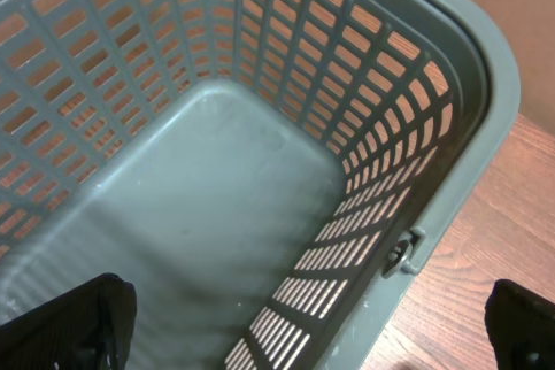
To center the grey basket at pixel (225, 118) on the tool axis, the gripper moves 4.0 inches to the left and 3.2 inches down.
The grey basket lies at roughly 18.2 inches from the camera.
